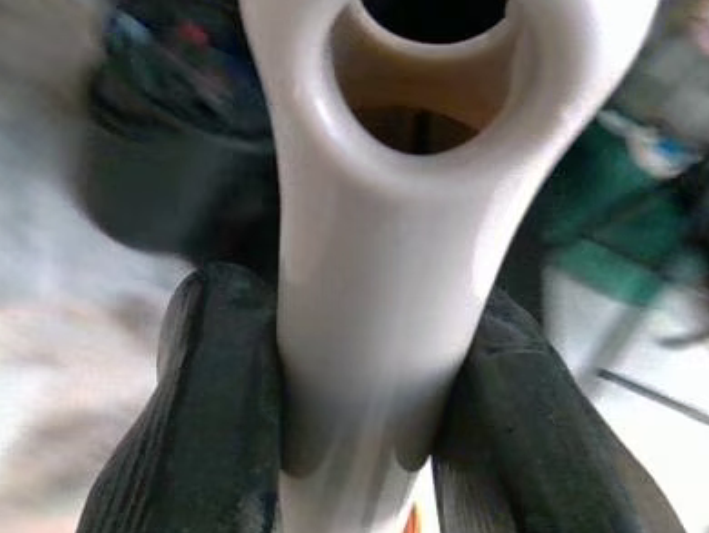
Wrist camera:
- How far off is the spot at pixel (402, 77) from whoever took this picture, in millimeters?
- Approximately 61 millimeters.
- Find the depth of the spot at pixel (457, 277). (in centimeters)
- About 6.6 centimeters from the camera.
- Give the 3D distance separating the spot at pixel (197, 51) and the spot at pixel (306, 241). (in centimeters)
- About 91.5 centimeters, straight-line.
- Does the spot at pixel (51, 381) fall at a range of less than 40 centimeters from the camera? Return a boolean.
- false
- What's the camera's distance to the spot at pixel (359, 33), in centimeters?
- Roughly 6.3 centimeters.
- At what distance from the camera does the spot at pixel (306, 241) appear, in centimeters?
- Its depth is about 6.8 centimeters.
